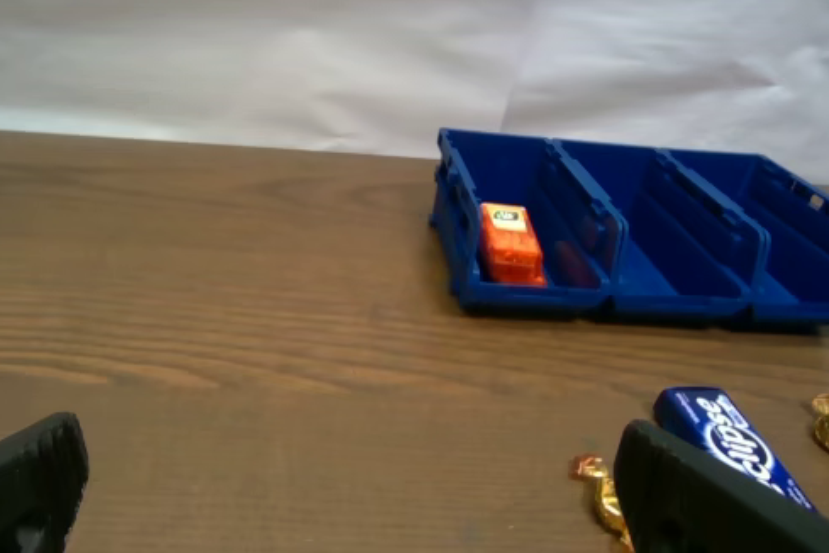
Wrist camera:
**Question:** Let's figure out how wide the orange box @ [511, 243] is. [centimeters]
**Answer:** 4.2

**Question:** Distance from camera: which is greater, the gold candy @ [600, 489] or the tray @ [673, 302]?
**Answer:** tray

